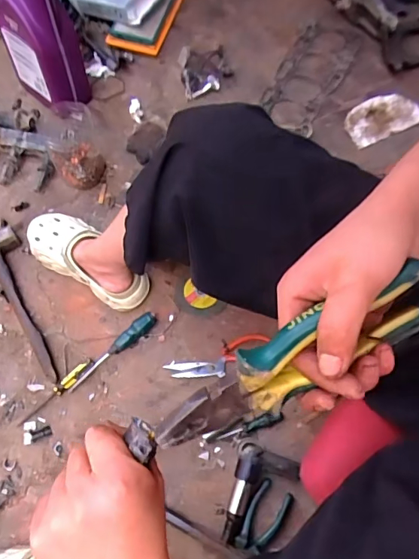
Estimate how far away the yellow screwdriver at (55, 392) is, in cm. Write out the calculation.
Edge pixels: (21, 425), (91, 360)
Actual size across the view ~ 16.5 cm
Size in pixels = sqrt((91 - 21)**2 + (425 - 360)**2) = 96 px
Focal length ~ 450 px
Depth = focal length * actual size / size in pixels = 450 * 16.5 / 96 = 77.3 cm
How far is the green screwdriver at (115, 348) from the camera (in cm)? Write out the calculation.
Edge pixels: (73, 391), (152, 313)
Actual size across the view ~ 19.6 cm
Size in pixels = sqrt((152 - 73)**2 + (391 - 313)**2) = 111 px
Depth = focal length * actual size / size in pixels = 450 * 19.6 / 111 = 79.5 cm
